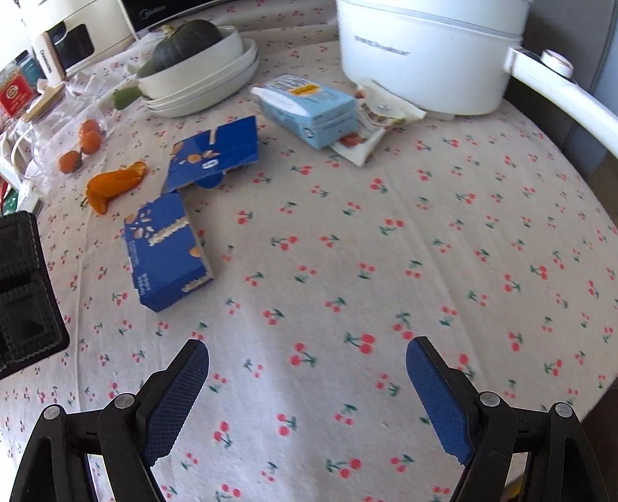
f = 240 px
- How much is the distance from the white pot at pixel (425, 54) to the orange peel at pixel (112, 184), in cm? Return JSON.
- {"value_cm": 36.0}
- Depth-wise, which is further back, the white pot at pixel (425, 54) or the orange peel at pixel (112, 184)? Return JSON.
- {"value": "orange peel"}
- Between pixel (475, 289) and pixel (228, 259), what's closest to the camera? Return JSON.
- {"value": "pixel (475, 289)"}
